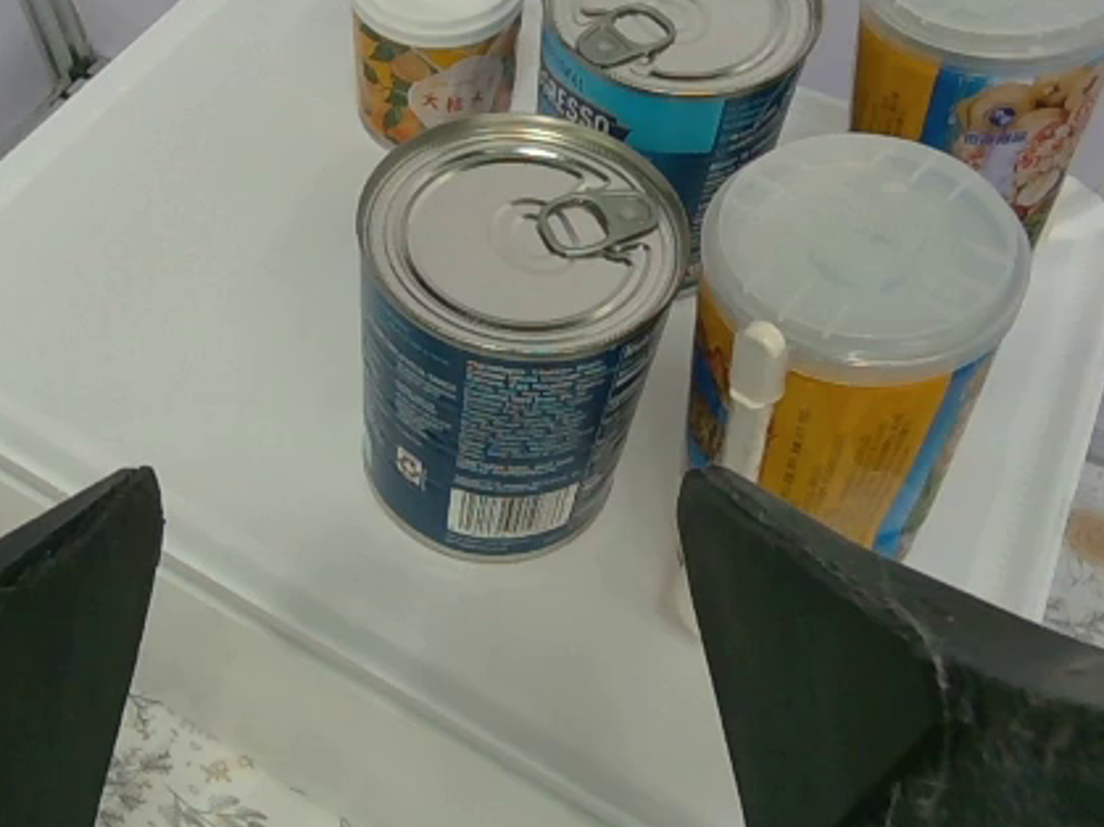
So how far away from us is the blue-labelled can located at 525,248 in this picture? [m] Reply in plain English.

The estimated depth of the blue-labelled can located at 525,248 from the camera is 0.268 metres.

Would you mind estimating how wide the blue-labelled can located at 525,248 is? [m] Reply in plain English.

The estimated width of the blue-labelled can located at 525,248 is 0.078 metres.

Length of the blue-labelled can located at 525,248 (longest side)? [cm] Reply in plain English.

Based on the photo, the length of the blue-labelled can located at 525,248 is estimated at 13.2 centimetres.

